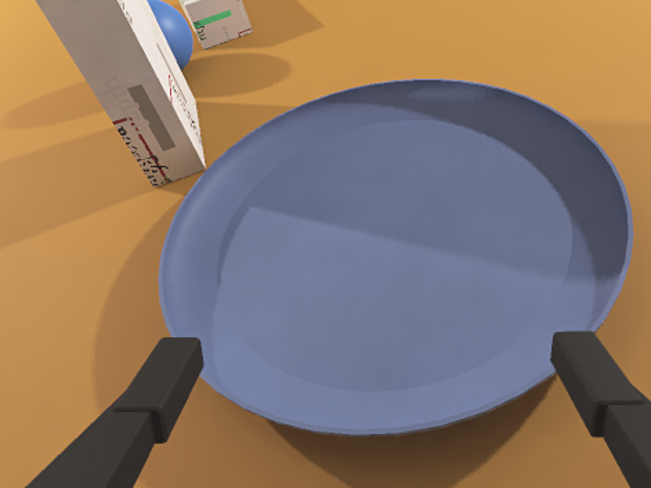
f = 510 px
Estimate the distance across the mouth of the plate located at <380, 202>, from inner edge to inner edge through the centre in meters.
0.193
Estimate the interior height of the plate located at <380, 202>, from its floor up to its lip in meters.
0.014
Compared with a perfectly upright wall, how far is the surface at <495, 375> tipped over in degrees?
69
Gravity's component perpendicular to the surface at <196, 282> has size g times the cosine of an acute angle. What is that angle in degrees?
23
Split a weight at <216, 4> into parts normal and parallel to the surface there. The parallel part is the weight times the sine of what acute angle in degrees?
90
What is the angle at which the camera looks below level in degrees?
46
